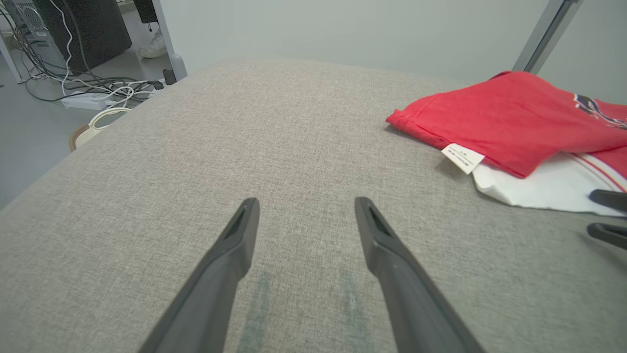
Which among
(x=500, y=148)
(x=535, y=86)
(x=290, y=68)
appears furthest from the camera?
(x=290, y=68)

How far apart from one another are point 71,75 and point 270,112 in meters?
1.554

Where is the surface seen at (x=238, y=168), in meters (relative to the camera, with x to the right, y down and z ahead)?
(-0.059, -0.016, 0.191)

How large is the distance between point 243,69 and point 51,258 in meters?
0.316

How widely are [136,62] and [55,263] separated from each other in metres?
1.693

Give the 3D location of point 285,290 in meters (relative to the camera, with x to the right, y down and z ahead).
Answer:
(-0.015, 0.056, 0.134)

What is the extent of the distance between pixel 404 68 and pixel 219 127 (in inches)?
22.76

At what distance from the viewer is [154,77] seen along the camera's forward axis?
121.8 centimetres

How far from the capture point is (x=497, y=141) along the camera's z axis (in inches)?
7.72

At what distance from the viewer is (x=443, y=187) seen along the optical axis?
179mm

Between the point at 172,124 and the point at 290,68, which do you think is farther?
the point at 290,68

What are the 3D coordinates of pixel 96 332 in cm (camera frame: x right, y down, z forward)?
(-11.6, 7.6, 12.2)

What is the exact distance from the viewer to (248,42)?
0.678 metres

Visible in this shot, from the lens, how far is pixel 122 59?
139.1cm

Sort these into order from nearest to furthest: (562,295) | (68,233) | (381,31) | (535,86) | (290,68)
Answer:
(562,295) → (68,233) → (535,86) → (290,68) → (381,31)

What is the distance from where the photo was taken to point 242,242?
80 mm

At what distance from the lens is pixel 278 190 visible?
176 millimetres

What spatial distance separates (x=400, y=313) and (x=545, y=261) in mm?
147

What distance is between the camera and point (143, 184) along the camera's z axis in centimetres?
18.3

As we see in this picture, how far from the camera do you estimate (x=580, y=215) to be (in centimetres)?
16.4

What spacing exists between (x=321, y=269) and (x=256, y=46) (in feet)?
2.378

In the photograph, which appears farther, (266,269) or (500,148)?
(500,148)

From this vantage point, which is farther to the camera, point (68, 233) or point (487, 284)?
point (68, 233)
